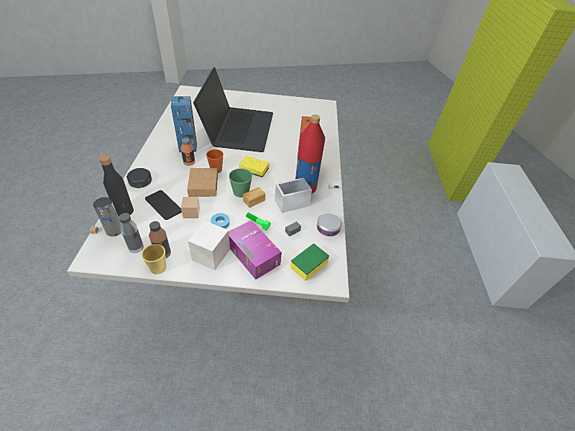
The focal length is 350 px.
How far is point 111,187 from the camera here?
3.622 feet

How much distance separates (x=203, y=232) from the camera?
105.5cm

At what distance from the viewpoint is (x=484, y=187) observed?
2275mm

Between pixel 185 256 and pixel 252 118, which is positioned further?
pixel 252 118

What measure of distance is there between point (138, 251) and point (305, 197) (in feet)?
1.93

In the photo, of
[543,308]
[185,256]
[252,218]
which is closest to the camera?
[185,256]

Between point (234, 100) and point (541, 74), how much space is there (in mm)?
1737

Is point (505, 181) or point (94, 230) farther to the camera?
point (505, 181)

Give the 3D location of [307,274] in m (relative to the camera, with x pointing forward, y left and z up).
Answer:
(1.048, -0.059, -0.176)

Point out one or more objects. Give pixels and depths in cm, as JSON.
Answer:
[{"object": "box", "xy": [254, 249], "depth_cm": 106.3}, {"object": "bolt", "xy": [259, 220], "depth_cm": 120.5}, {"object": "laptop", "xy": [230, 119], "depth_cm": 165.9}, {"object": "cube", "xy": [190, 207], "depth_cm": 118.6}]

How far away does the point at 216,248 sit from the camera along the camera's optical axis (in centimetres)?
103.1

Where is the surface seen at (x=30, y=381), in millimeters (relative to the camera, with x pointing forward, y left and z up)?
(1615, 1189, -770)

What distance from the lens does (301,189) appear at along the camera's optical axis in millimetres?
1323

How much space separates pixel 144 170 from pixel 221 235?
0.50 metres

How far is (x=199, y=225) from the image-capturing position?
1.20m

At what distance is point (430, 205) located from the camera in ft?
8.72

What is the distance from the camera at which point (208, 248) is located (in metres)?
1.01

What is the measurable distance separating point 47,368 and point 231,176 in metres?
1.33
